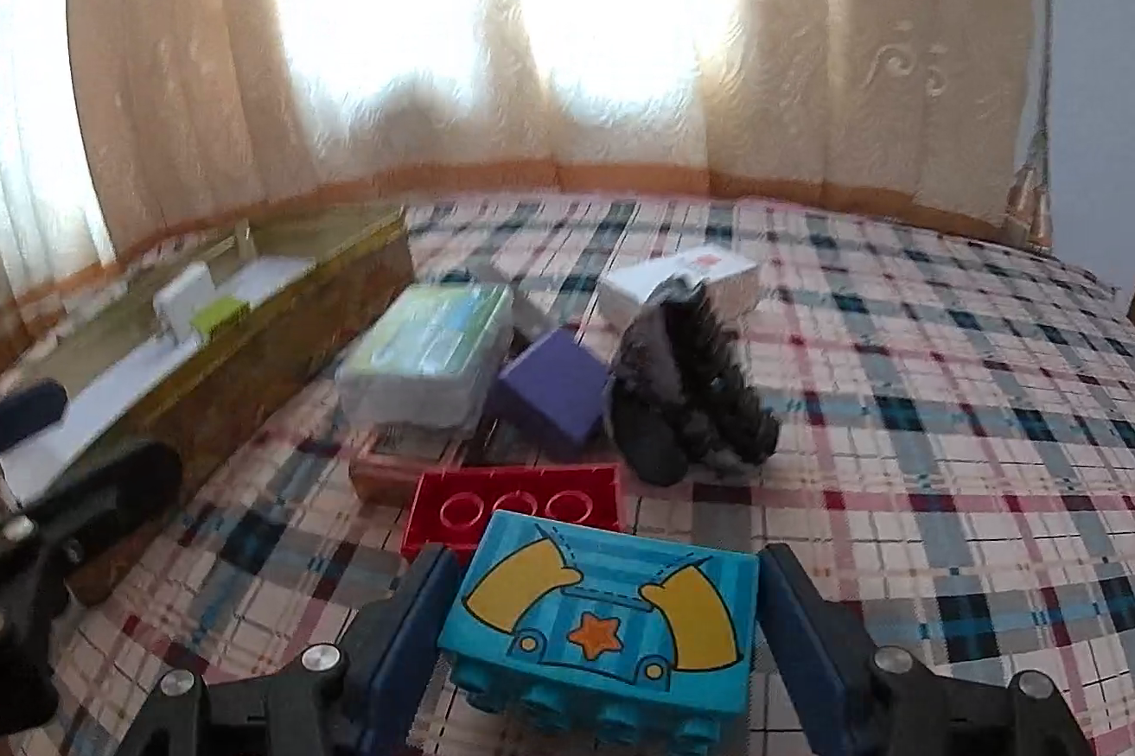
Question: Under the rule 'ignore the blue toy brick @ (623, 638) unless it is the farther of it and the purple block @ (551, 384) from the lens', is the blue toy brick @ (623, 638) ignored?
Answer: Yes

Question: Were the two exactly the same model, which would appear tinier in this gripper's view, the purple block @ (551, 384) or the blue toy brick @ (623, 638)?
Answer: The purple block

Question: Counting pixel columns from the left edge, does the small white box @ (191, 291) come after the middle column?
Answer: No

